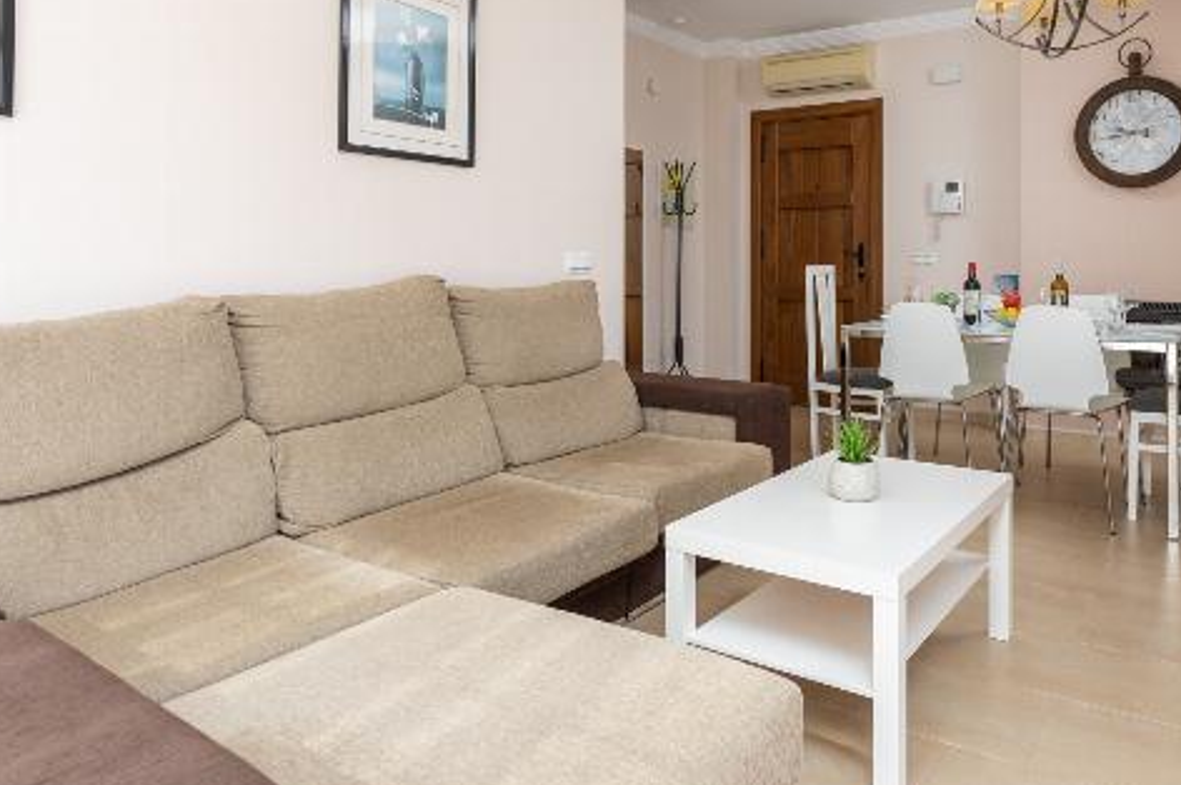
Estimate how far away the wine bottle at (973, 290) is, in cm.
417.2
